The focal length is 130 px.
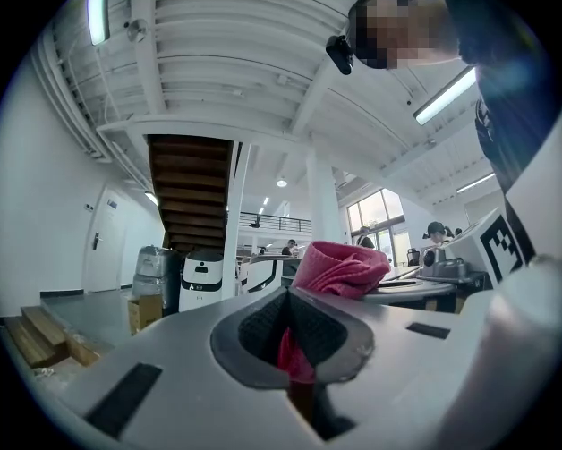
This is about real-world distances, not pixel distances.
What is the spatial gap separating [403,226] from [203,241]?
6.809m

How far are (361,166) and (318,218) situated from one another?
4.387 feet

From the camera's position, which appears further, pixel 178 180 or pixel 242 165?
pixel 178 180

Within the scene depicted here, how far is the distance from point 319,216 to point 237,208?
812 millimetres

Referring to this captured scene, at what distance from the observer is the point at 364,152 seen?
1828mm

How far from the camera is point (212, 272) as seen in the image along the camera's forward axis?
1.612 metres

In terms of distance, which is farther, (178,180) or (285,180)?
(285,180)

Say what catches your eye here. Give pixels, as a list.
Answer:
- cloth (339, 268)

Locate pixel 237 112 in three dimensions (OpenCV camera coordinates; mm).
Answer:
(-516, -1314, 1268)

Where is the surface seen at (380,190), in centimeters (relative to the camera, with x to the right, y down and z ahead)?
(478.5, -166.4, 549.6)

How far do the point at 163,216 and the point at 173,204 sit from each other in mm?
382

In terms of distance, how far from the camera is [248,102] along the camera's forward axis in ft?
3.929

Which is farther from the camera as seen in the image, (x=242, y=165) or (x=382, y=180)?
(x=382, y=180)

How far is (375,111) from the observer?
1.134m

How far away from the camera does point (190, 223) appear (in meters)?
2.289

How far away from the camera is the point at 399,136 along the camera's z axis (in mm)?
1373

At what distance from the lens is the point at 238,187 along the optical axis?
1.321 meters

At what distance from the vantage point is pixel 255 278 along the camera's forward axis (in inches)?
56.89
